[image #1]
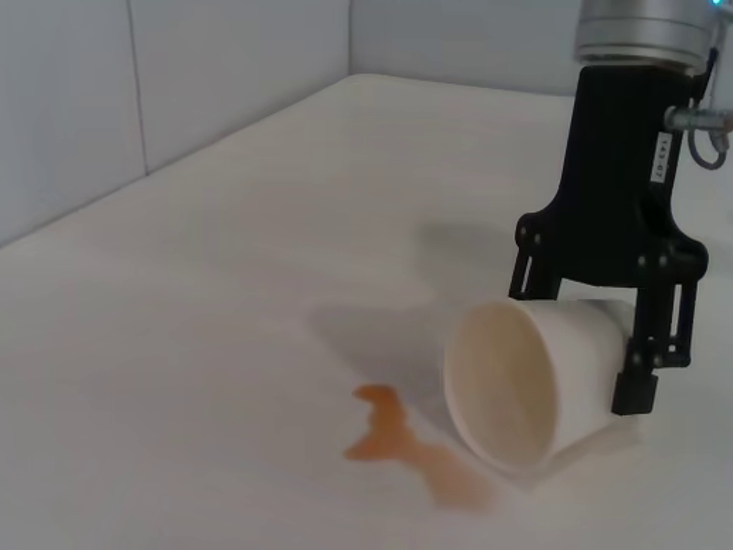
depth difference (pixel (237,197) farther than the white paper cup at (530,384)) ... 11 inches
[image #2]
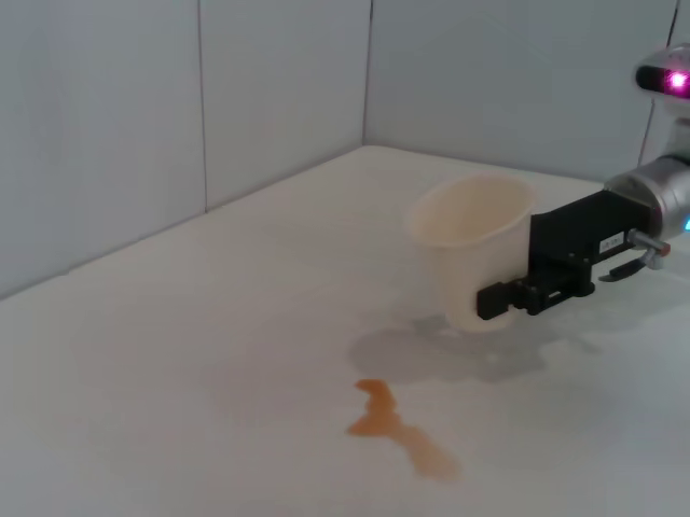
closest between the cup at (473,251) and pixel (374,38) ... The cup at (473,251)
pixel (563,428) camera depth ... 16 inches
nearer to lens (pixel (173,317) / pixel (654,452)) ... Pixel (654,452)
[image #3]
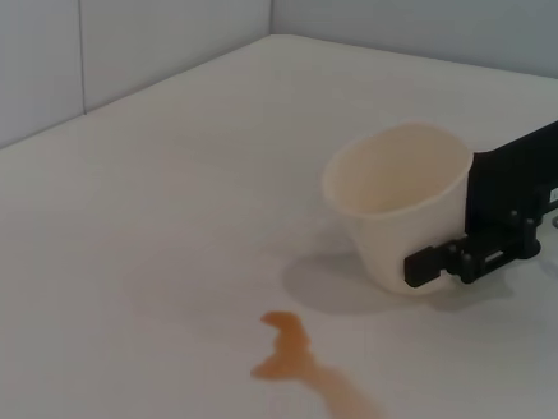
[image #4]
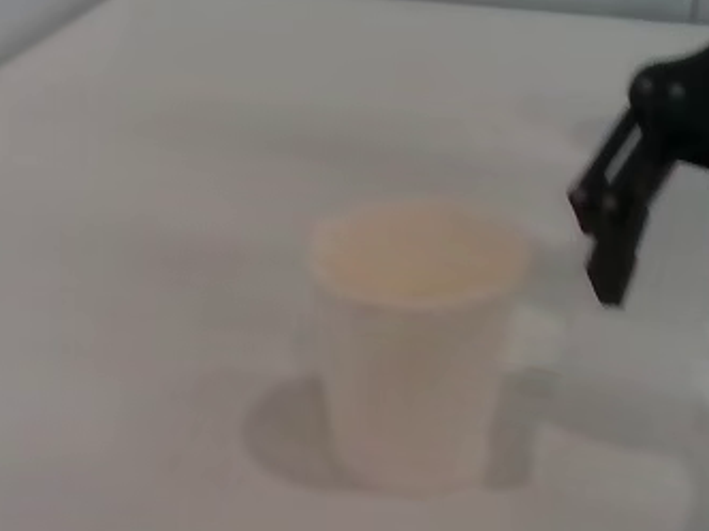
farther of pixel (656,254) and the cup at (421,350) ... Pixel (656,254)
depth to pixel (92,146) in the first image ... 24 inches
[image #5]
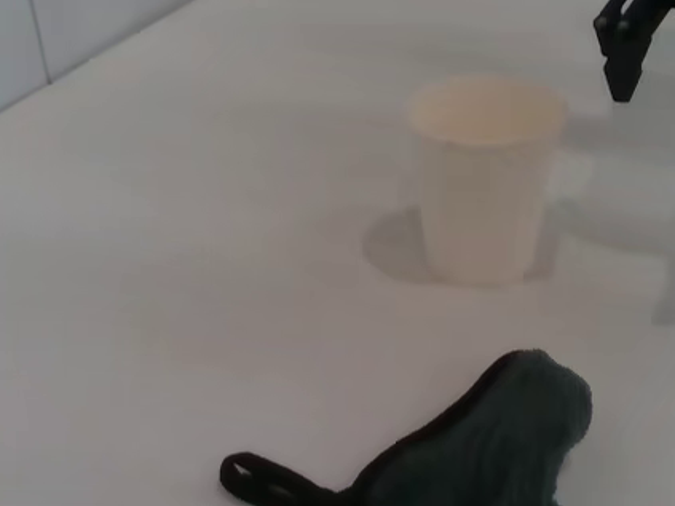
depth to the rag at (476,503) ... 13 inches
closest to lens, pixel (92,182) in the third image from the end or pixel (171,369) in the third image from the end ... Pixel (171,369) in the third image from the end
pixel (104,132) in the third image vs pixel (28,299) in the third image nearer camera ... Pixel (28,299) in the third image
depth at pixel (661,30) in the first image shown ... 14 inches
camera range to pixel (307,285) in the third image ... 18 inches
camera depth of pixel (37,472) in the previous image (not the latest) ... 17 inches
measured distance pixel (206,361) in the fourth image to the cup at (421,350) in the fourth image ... 5 inches
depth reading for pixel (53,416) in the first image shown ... 16 inches
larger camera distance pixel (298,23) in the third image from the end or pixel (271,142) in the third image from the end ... Pixel (298,23) in the third image from the end
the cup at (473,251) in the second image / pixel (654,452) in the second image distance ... 6 inches
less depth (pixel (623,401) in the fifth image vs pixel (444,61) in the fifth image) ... Pixel (623,401) in the fifth image
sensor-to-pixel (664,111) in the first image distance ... 14 inches
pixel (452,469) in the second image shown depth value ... 14 inches
